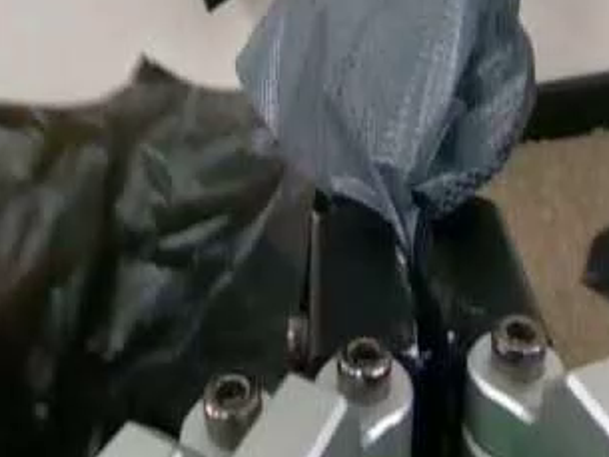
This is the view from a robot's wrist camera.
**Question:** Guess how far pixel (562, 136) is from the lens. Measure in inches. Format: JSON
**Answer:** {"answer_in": 24}

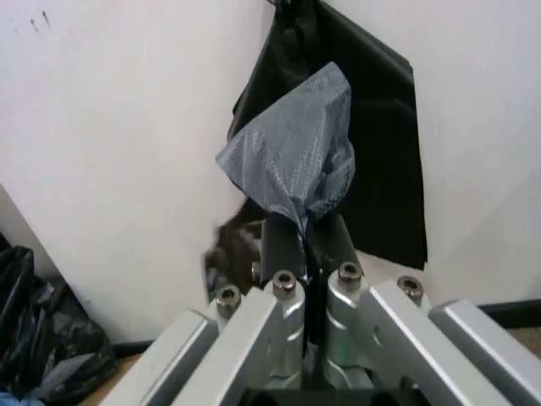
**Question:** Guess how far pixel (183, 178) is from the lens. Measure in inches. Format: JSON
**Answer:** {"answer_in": 22}

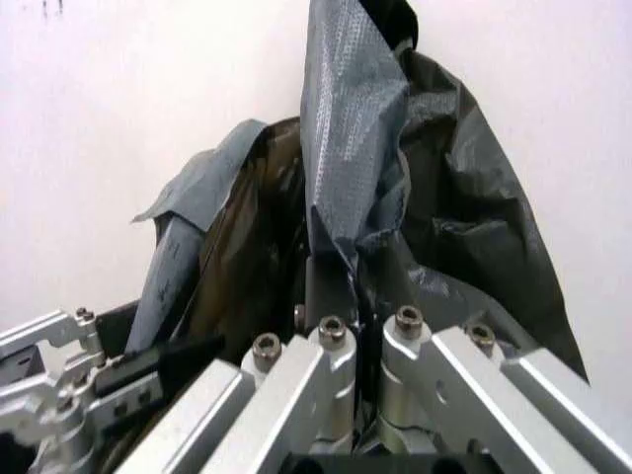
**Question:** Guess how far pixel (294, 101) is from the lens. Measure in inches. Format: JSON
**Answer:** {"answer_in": 14}

